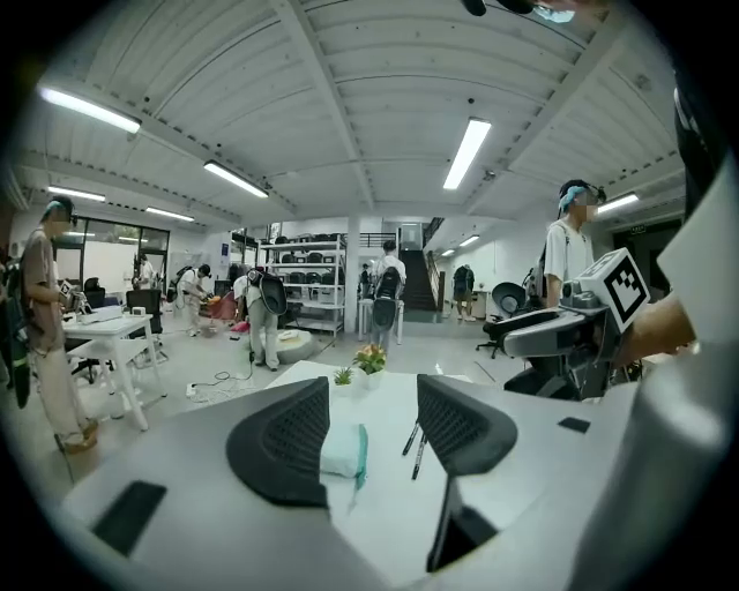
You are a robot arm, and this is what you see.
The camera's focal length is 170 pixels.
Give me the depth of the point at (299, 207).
11.9 feet

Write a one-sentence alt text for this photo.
A fisheye view past two black gripper fingers shows a white table in a busy workshop with several people.

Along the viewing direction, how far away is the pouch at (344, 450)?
1.0 feet

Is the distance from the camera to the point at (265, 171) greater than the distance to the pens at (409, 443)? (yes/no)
Yes

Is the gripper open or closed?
Open

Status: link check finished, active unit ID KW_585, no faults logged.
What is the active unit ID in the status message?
KW_585

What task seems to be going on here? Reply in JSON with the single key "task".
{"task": "handling small items on a white table with a gripper"}

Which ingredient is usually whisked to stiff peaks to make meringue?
Egg whites

